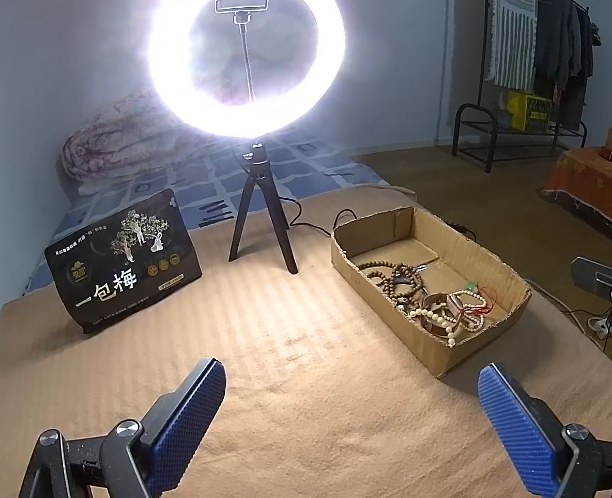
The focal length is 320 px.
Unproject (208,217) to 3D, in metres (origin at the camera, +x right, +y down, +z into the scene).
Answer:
(-0.227, -0.074, 0.718)

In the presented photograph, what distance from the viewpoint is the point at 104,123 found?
0.907 m

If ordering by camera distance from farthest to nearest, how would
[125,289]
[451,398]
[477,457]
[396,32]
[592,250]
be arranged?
1. [396,32]
2. [592,250]
3. [125,289]
4. [451,398]
5. [477,457]

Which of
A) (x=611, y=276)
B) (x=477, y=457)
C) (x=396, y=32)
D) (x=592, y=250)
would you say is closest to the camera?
(x=611, y=276)

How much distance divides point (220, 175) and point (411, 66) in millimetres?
1548

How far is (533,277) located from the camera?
908 millimetres

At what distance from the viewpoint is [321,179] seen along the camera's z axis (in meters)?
0.832

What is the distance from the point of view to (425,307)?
0.383m

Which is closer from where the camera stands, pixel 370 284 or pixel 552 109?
pixel 370 284

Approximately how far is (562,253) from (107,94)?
6.025 ft

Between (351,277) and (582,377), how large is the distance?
13.94 inches

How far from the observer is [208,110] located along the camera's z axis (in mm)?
391

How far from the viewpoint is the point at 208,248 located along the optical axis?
1.919 feet

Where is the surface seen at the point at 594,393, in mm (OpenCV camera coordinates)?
(358, 178, 246)

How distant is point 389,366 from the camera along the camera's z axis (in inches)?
13.44

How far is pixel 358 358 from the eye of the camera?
35.5 centimetres

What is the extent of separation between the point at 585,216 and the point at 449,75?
4.338 ft

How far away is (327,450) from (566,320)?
39.7 centimetres

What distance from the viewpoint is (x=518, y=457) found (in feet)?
0.202

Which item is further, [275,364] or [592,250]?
[592,250]

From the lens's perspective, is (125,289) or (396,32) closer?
(125,289)

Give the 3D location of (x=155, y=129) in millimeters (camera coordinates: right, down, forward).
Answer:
(-557, -436, 1018)

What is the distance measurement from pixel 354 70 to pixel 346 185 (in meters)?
1.277
